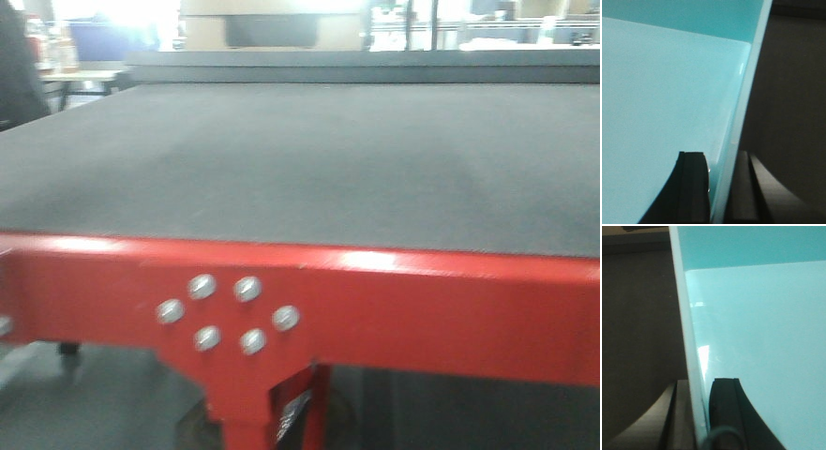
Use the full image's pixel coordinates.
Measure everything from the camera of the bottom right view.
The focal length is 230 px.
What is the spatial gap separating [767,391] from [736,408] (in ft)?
0.37

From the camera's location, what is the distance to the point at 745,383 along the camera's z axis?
196 mm

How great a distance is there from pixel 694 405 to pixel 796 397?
126 mm

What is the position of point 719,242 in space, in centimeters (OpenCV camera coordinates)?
(0.5, -9.1, 21.9)

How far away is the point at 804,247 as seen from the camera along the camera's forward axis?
0.771ft

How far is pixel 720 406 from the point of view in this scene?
3.48 inches

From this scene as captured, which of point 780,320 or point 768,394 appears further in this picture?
point 780,320

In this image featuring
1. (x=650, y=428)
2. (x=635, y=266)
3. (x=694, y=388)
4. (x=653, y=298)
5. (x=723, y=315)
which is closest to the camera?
(x=650, y=428)

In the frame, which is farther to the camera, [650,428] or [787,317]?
[787,317]

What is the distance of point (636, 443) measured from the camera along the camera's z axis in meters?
0.07

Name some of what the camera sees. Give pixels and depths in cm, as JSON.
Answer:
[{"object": "blue bin", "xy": [776, 342], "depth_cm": 21.3}]

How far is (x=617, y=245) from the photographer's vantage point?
83.9 centimetres

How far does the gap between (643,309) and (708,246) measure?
48.5 cm

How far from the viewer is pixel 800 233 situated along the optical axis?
222mm

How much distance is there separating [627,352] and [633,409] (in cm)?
15.2

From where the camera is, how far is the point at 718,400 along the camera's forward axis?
0.302 feet

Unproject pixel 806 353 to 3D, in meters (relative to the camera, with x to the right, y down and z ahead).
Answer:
(0.082, 0.013, 0.211)

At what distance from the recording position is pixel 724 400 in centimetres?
9.2
